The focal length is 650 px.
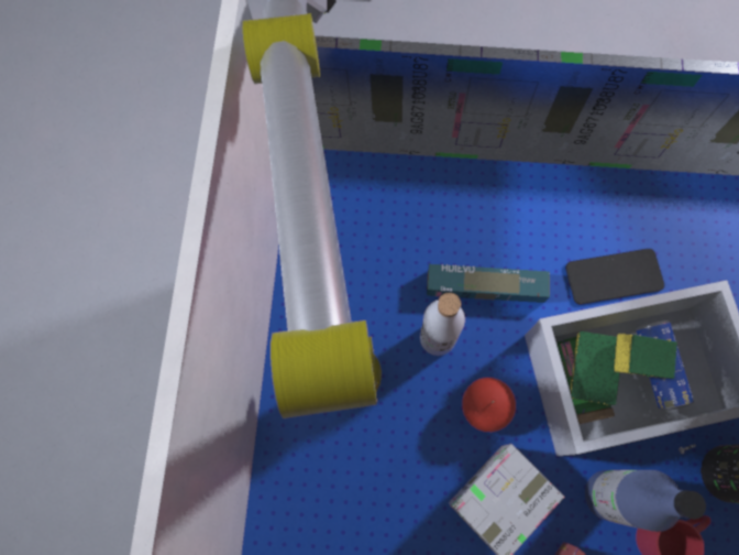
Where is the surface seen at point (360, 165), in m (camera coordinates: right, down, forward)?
(-0.016, -0.202, 1.183)

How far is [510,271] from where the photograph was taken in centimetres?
107.5

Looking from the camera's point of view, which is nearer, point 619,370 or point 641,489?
point 641,489

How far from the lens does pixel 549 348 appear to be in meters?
0.96

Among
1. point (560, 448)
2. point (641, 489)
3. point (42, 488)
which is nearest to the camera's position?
point (641, 489)

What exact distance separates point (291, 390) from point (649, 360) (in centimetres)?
62.9

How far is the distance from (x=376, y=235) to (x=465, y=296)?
19.0 cm

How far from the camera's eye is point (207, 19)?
214.5 centimetres

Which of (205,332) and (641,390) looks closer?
(205,332)

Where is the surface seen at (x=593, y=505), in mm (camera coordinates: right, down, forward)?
(341, 347, 976)

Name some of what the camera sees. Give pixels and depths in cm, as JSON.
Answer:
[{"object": "sponge", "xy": [595, 369], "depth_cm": 96.5}, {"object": "mug", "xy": [674, 539], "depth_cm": 98.2}, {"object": "phone", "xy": [615, 276], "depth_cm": 109.9}, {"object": "box", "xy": [488, 283], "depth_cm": 107.1}]

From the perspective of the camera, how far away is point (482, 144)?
127.5 centimetres

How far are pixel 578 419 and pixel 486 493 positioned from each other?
190 millimetres

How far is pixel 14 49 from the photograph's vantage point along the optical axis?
7.000 ft

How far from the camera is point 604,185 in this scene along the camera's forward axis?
1.16m

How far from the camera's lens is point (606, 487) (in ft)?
3.00

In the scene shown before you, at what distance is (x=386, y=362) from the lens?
108.1cm

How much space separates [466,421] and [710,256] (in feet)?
1.71
